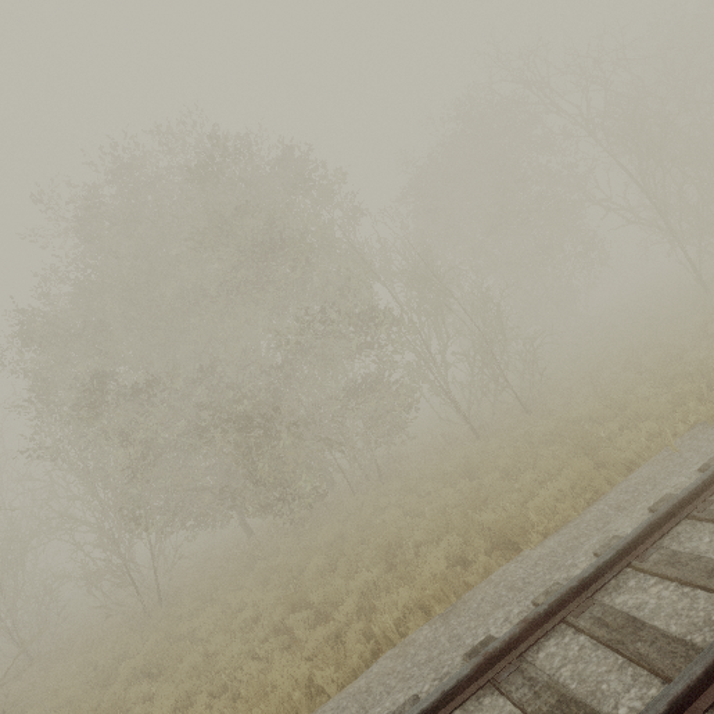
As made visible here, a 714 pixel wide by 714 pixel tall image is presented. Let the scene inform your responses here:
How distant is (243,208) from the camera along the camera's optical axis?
13.7 meters

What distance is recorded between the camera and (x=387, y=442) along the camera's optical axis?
59.4 ft

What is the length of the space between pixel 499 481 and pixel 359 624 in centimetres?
495

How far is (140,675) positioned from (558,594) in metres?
10.4

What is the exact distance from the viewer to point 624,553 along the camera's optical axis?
4936 mm

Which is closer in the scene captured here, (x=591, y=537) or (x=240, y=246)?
(x=591, y=537)

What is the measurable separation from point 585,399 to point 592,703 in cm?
1094

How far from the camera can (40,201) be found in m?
15.6

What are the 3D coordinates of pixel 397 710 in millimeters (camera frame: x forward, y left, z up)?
(4511, -394, -3539)

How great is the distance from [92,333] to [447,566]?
579 inches

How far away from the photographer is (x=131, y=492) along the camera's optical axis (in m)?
15.2

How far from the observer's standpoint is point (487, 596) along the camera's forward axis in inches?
236

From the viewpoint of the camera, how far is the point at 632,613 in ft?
14.0

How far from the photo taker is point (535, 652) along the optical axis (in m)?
4.41

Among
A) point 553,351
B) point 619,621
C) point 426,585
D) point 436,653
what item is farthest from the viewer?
point 553,351

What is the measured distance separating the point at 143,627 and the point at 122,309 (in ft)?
35.9

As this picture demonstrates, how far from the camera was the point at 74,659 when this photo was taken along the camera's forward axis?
570 inches

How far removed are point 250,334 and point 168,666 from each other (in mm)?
11533

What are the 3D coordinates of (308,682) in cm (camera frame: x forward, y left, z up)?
(643, 71, -467)

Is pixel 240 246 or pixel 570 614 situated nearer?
pixel 570 614

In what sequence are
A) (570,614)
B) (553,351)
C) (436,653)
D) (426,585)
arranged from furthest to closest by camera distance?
(553,351) > (426,585) > (436,653) > (570,614)

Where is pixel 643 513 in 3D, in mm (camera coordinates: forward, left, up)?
(5727, -3635, -1982)

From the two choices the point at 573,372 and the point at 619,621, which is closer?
the point at 619,621
